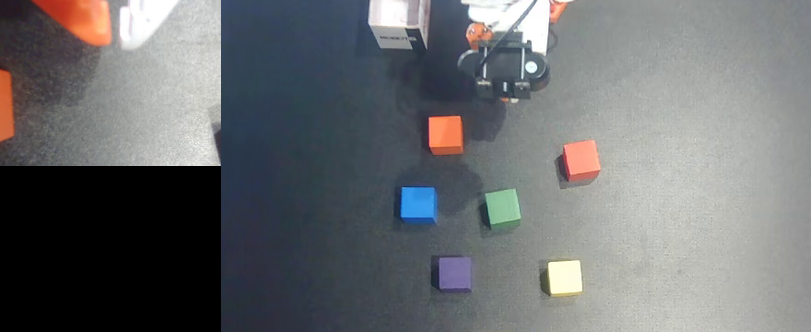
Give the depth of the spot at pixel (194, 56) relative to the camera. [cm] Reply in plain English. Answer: Depth: 15.5 cm.
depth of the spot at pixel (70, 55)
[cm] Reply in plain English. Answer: Looks like 15.7 cm.
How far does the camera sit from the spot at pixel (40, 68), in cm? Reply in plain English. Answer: It's about 15.7 cm away.
